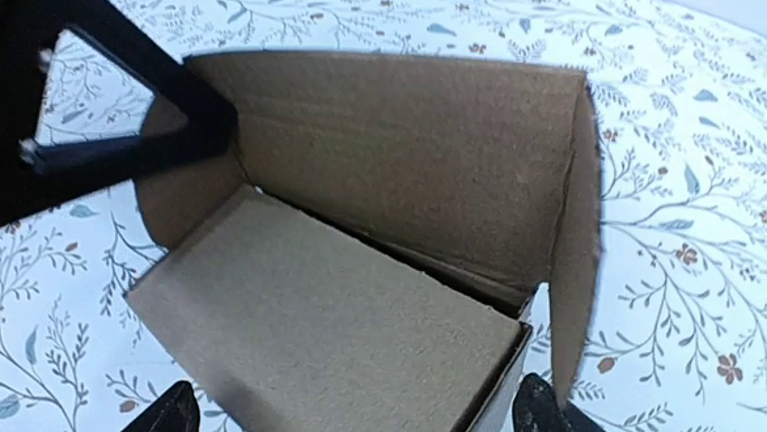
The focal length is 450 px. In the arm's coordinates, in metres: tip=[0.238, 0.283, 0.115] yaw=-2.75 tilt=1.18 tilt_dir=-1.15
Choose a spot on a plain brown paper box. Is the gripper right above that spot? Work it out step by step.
Plain brown paper box: at (431, 183)
Where the gripper would land: (356, 407)
Error right in the picture ≈ 0.020 m
Error up in the picture ≈ 0.043 m
Picture right, in the arm's axes = (cos(yaw), sin(yaw)) = (cos(-2.75), sin(-2.75)) = (-0.924, -0.382)
Picture up, in the arm's axes = (-sin(yaw), cos(yaw)) = (0.382, -0.924)
Move = error right · picture right + error up · picture up = 0.020 · (-0.924, -0.382) + 0.043 · (0.382, -0.924) = (-0.002, -0.047) m
Target = tip + move = (0.238, 0.283) + (-0.002, -0.047) = (0.236, 0.236) m
Length of the move = √((-0.002)² + (-0.047)²) = 0.047 m
Lined up (within 0.02 m)? 0.047 ≥ 0.02, so no
